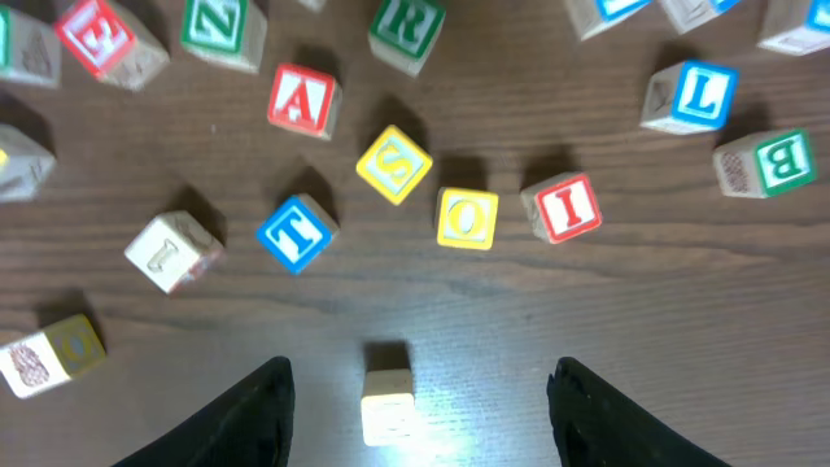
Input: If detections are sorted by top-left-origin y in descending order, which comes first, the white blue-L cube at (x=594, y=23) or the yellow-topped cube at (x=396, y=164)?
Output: The yellow-topped cube.
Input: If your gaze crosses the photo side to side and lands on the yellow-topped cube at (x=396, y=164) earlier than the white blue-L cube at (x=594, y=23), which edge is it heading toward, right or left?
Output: Right.
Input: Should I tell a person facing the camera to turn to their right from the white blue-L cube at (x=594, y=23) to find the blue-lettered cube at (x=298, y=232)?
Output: Yes.
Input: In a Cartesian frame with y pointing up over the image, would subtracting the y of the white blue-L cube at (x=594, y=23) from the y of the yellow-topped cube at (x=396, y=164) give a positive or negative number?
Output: Negative.
